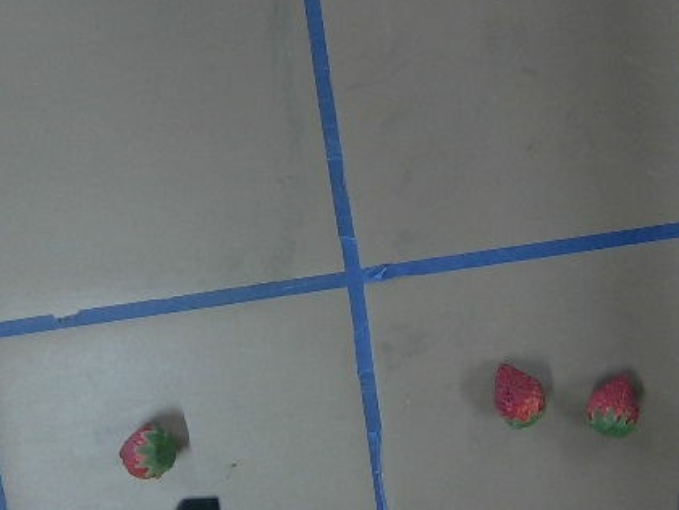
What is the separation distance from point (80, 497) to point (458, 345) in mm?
262

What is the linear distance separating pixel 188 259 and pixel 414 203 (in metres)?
0.147

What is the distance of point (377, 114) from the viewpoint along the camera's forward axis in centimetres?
47.0

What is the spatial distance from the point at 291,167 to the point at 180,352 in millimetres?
137

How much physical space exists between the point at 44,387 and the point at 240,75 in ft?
0.763

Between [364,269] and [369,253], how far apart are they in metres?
0.011

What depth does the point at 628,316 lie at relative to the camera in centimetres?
48.2

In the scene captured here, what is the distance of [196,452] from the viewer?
49.3 cm

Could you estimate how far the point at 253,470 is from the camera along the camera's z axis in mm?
494

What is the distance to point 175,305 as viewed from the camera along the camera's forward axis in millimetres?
484

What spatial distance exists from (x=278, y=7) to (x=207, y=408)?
25.7 cm

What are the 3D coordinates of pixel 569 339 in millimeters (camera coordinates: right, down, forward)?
(151, 55, 484)

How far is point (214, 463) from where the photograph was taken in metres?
0.494

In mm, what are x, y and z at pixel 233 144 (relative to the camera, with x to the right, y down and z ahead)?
(-66, -69, 473)

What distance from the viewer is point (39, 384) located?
0.489m

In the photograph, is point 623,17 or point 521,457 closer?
point 623,17

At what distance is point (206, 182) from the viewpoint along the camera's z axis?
0.476 meters

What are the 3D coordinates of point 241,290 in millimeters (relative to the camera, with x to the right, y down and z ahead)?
(-62, 22, 483)

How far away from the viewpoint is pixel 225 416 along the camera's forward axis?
49.1 cm
